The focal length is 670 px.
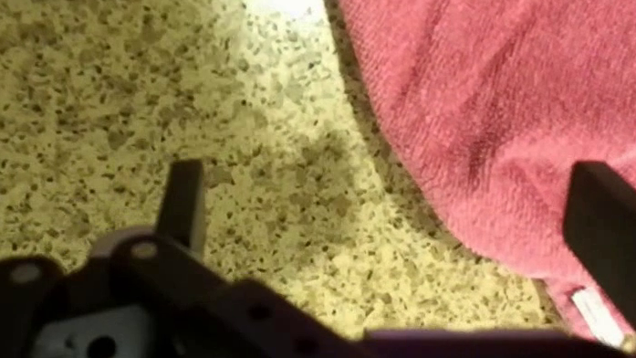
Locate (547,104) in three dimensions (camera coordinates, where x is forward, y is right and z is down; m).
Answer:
(0.239, 0.079, -0.026)

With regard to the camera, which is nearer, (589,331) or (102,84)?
(102,84)

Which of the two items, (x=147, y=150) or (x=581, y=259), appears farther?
(x=147, y=150)

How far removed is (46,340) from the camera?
0.100 meters

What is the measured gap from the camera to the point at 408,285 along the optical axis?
278 millimetres

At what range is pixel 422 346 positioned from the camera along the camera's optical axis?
0.098 m

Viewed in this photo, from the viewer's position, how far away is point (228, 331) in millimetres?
89

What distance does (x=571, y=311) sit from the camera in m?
0.285

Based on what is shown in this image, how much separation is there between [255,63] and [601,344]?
0.545 ft

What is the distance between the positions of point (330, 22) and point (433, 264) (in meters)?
0.107

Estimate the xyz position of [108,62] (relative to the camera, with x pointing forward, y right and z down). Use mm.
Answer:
(226, -73, -40)

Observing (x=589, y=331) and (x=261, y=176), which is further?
(x=589, y=331)

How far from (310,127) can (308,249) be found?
0.048m

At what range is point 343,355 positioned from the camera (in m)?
0.085

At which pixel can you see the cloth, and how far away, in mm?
[535, 19], 252 mm

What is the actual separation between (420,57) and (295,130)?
5.3cm

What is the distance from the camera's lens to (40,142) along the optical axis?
0.226 meters

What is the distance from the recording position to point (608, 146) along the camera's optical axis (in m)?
0.243
